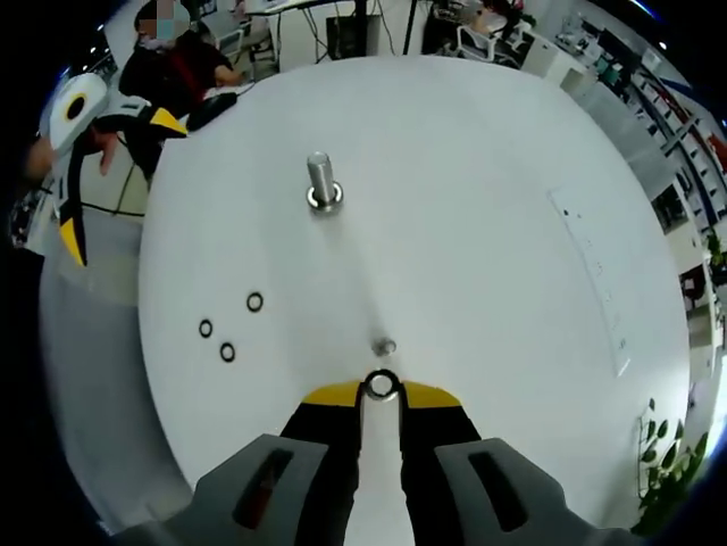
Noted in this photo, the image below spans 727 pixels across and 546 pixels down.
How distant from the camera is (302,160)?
0.834 feet

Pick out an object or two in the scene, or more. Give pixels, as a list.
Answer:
- washer [383,386]

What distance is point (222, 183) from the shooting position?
245 mm

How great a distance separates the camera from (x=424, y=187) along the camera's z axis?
24.7cm

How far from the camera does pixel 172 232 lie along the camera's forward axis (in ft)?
0.73

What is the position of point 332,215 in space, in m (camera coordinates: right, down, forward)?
(-0.039, -0.062, 0.232)

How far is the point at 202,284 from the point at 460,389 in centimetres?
27.1

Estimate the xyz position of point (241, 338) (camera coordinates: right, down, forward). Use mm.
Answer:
(-119, 55, 194)

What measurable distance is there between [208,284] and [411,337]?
0.677ft

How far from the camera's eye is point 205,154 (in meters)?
0.26

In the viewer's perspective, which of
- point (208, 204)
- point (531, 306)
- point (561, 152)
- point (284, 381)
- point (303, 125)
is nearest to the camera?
point (284, 381)

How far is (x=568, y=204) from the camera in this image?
25.8cm

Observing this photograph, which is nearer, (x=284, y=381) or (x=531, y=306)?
(x=284, y=381)

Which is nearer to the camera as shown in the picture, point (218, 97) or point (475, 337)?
point (475, 337)

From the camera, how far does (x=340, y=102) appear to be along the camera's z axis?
29.4 centimetres

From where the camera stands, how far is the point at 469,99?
0.32 m

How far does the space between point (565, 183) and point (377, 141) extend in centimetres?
30.2

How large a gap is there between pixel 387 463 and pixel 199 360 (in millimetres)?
202
